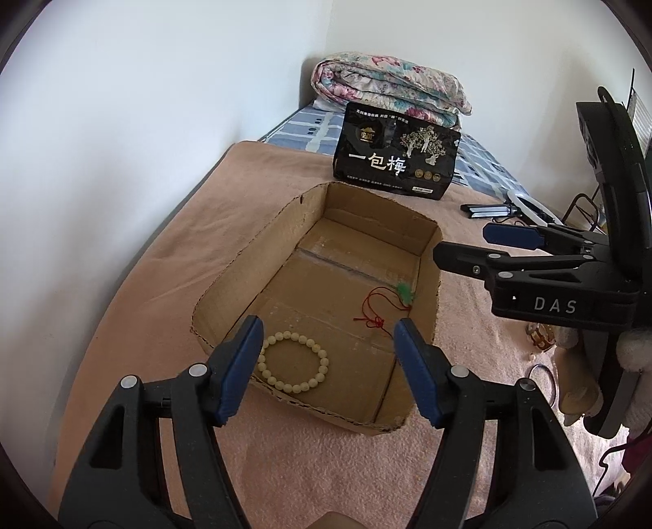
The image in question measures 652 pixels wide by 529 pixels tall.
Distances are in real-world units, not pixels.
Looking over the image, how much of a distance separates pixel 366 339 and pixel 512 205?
22.99 inches

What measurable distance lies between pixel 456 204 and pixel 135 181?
578mm

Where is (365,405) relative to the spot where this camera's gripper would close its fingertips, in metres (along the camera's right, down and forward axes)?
(0.033, 0.091, 0.055)

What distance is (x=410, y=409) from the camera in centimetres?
13.1

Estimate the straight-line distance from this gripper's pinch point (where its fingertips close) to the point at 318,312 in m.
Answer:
0.119

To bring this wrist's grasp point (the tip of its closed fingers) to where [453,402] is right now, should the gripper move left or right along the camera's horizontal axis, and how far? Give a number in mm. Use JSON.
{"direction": "right", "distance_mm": 40}

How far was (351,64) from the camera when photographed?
799 mm

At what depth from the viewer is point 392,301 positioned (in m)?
0.269

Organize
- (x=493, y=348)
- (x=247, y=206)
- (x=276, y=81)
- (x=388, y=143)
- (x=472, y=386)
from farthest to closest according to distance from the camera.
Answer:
(x=276, y=81) → (x=388, y=143) → (x=247, y=206) → (x=493, y=348) → (x=472, y=386)

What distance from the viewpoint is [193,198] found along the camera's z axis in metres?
0.356

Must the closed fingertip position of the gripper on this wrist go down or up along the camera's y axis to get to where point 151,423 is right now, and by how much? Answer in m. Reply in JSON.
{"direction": "down", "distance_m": 0.021}

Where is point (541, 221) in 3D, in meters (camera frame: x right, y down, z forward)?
(0.550, -0.091, 0.466)

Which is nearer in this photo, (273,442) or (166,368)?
(273,442)

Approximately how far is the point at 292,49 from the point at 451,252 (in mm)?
904

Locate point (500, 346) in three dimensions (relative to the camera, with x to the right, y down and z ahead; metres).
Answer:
(0.215, 0.111, 0.243)

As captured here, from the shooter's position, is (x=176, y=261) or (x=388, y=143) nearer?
(x=176, y=261)

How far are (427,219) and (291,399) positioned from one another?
0.258m

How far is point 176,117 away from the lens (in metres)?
0.283

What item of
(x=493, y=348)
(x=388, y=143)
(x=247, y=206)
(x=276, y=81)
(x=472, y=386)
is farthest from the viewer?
(x=276, y=81)

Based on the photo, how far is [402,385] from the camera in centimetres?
17.3

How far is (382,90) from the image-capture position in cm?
89.6

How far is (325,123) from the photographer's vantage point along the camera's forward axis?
0.821 m

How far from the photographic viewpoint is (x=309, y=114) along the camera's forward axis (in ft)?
2.972

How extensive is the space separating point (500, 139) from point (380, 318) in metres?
1.777

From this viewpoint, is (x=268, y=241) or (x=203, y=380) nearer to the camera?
(x=203, y=380)

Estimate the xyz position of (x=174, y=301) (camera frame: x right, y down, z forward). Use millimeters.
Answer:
(-162, 47, 228)

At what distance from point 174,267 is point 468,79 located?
5.700 feet
